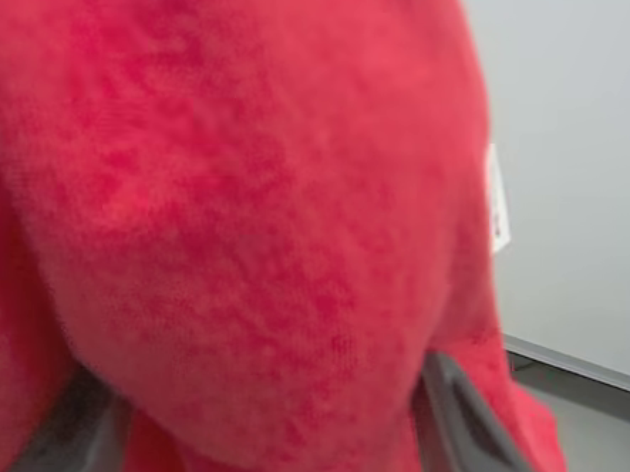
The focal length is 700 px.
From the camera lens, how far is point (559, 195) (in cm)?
66.0

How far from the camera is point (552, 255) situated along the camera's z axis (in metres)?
0.694

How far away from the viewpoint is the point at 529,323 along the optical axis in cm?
74.4

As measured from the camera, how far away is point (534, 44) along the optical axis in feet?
1.983

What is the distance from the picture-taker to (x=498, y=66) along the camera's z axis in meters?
0.621

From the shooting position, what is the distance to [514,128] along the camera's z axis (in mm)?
645

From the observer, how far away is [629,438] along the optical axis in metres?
0.767

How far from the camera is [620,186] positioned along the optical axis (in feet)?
2.086
